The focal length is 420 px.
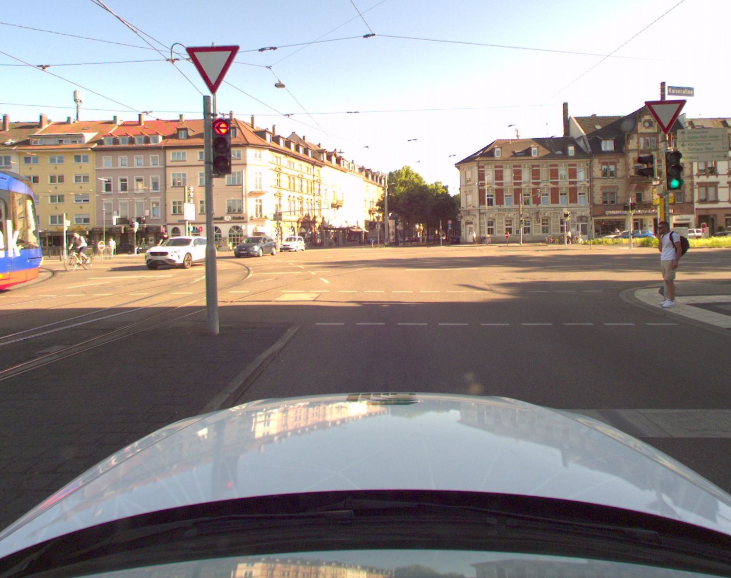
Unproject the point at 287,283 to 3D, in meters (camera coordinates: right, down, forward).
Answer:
(-2.30, -0.19, 12.72)

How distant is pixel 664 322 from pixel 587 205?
2189 inches

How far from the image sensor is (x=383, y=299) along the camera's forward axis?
9.51 m

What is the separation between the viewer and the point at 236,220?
190 feet

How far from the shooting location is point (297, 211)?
2274 inches

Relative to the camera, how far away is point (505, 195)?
55.8 m

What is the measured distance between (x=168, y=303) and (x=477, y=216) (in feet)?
170

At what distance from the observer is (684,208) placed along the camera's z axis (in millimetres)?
55011

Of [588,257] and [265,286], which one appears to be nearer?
[265,286]

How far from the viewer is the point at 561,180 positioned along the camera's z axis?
2173 inches

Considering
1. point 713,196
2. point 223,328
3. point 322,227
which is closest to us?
point 223,328

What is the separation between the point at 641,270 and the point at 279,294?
42.2 feet

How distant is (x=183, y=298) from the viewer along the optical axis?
10.2 meters

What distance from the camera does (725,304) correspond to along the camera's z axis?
315 inches

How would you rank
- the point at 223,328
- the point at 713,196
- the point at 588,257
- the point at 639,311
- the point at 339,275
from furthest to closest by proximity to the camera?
the point at 713,196, the point at 588,257, the point at 339,275, the point at 639,311, the point at 223,328

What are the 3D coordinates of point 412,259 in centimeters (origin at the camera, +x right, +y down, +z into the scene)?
(255, -160, 2250)

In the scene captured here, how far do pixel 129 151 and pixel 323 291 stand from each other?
194 ft

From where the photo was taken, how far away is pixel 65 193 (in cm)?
5812

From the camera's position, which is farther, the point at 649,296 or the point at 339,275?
the point at 339,275

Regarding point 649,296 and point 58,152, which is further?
point 58,152

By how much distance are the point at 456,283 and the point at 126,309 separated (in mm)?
8219

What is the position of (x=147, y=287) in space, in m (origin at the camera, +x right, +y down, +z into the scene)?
(-6.40, -0.09, 12.72)

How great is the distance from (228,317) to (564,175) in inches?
2300
